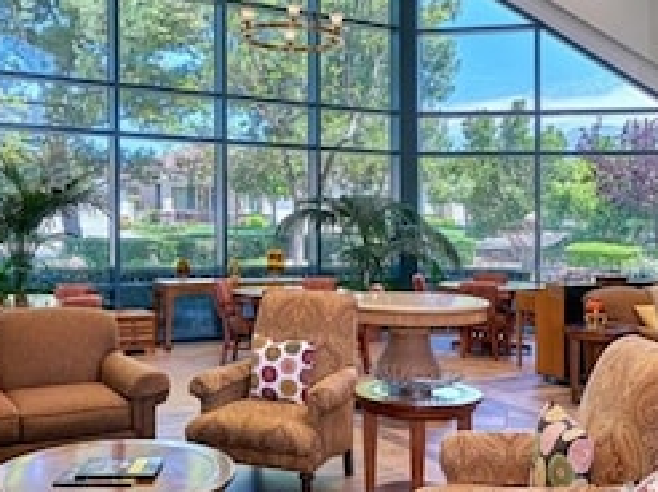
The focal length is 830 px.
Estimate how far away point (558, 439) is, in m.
2.631
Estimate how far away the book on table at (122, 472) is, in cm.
301.8
